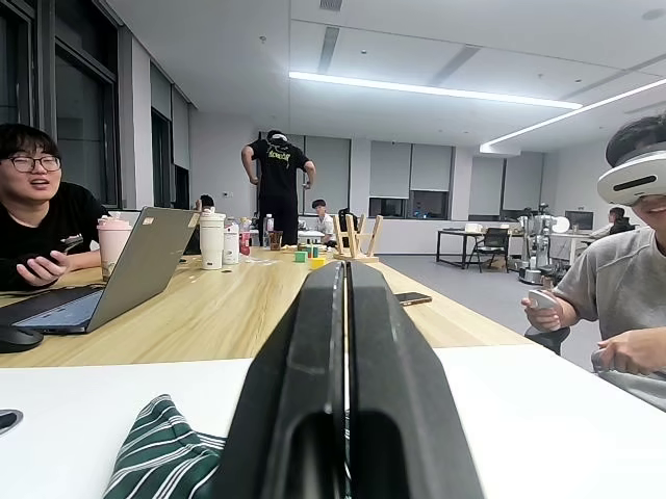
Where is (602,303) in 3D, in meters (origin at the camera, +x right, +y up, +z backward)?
(0.723, -0.108, -0.861)

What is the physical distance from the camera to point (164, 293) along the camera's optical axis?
0.829m

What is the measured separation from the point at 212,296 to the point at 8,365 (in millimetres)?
421

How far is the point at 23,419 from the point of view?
0.297 metres

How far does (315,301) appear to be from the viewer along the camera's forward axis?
73 millimetres

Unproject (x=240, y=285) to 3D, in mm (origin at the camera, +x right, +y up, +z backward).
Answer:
(-289, -66, -952)

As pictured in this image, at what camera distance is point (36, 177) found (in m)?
0.904

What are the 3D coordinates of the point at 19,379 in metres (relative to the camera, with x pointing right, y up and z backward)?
(-0.363, -0.133, -0.355)

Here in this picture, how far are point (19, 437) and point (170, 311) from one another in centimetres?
37.0

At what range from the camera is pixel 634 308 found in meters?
0.797

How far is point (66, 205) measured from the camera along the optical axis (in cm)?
106.1

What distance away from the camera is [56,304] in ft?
2.026

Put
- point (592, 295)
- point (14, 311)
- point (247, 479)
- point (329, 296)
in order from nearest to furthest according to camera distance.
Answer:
1. point (247, 479)
2. point (329, 296)
3. point (14, 311)
4. point (592, 295)

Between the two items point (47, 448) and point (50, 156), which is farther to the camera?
point (50, 156)

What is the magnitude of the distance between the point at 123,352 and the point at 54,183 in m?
0.830

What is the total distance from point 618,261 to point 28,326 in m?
1.290

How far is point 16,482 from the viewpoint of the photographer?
0.229 meters

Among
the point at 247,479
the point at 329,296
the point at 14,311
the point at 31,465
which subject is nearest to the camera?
the point at 247,479

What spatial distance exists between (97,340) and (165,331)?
0.092 m

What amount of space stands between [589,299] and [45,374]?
1174mm

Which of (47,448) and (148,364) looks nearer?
(47,448)

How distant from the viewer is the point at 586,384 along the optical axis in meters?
0.390
